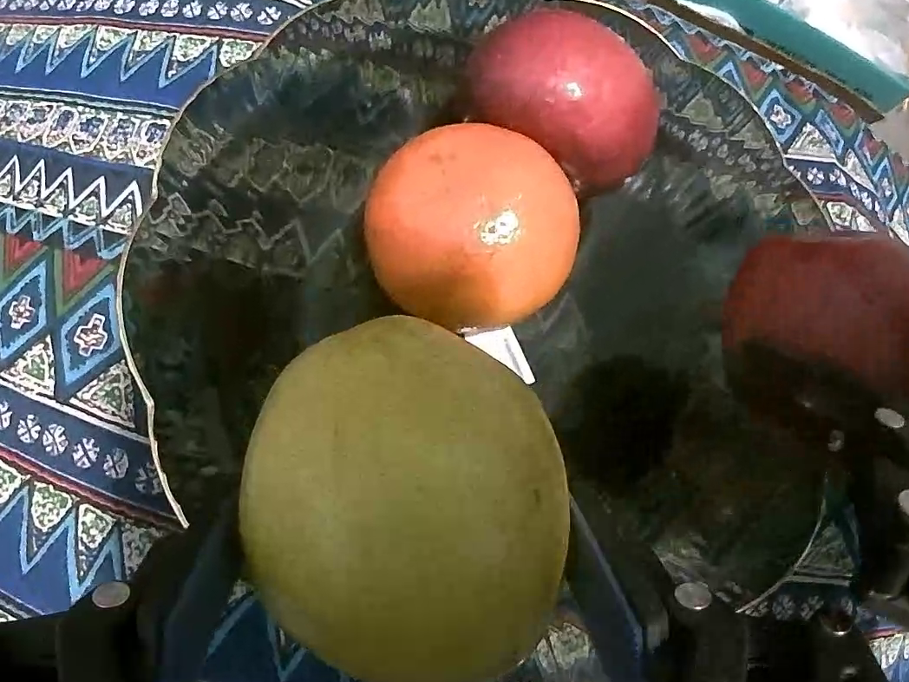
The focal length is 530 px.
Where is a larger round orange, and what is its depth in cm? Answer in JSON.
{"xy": [472, 223], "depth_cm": 13.9}
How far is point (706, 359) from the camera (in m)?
0.185
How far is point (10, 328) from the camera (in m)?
0.168
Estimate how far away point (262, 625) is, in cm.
14.4
